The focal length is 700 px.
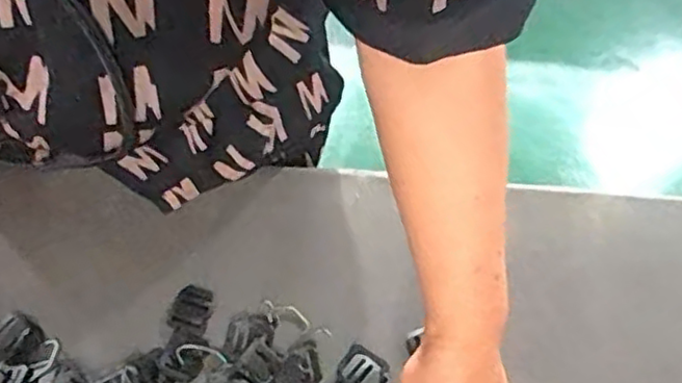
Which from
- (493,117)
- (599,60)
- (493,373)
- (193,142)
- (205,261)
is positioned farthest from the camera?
(599,60)

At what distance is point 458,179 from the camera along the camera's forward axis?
1.292ft

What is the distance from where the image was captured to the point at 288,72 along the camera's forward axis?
496 millimetres

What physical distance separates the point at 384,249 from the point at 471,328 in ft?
0.520

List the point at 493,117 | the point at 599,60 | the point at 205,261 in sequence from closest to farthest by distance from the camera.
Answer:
the point at 493,117
the point at 205,261
the point at 599,60

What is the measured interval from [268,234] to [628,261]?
0.962 ft

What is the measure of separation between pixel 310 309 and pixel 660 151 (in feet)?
4.302

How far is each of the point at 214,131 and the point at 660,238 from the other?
1.241 ft

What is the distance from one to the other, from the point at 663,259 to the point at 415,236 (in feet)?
0.909

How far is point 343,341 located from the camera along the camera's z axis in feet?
1.702

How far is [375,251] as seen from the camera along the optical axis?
1.844 feet

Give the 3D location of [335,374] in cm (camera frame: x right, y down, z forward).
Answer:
(-0.4, 13.2, 50.5)

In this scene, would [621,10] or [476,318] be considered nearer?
[476,318]

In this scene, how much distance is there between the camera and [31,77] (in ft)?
1.000

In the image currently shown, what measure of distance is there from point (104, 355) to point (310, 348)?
0.150 m

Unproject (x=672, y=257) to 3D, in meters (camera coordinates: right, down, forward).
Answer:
(0.274, 0.055, 0.582)

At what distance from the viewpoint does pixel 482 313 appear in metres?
0.414

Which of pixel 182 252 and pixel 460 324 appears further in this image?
pixel 182 252

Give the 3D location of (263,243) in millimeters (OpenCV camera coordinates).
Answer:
(-62, 41, 559)

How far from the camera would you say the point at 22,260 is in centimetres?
53.5

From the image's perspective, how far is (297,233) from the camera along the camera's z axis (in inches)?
22.31

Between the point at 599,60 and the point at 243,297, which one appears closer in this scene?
the point at 243,297

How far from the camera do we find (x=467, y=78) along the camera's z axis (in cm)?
36.3
